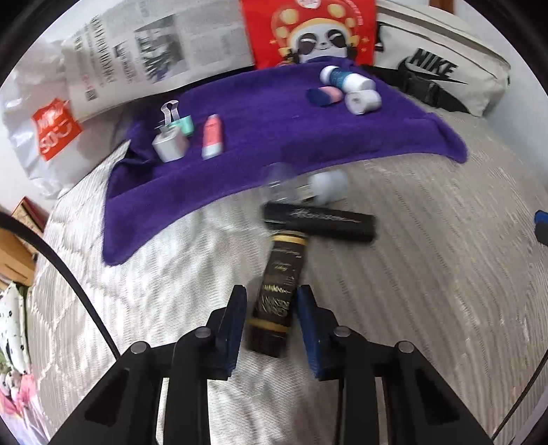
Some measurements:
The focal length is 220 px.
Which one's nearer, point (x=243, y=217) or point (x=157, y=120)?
point (x=243, y=217)

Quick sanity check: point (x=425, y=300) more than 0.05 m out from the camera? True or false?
true

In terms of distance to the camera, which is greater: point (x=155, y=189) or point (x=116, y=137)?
point (x=116, y=137)

